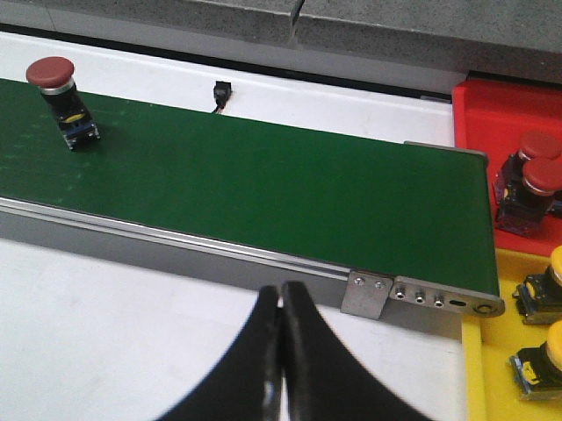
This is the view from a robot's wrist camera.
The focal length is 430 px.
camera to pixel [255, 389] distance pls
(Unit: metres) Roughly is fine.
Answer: Approximately 0.07m.
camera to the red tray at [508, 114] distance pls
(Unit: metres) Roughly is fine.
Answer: Approximately 0.55m.
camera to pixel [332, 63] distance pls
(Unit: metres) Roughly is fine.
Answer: Approximately 0.57m.
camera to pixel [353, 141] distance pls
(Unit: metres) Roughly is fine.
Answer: Approximately 0.42m.
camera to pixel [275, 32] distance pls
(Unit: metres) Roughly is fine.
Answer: Approximately 0.54m.
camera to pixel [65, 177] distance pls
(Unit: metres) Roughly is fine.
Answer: Approximately 0.38m.
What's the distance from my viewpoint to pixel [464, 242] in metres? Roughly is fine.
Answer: Approximately 0.35m.
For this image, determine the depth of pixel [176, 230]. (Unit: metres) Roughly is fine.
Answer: Approximately 0.35m.
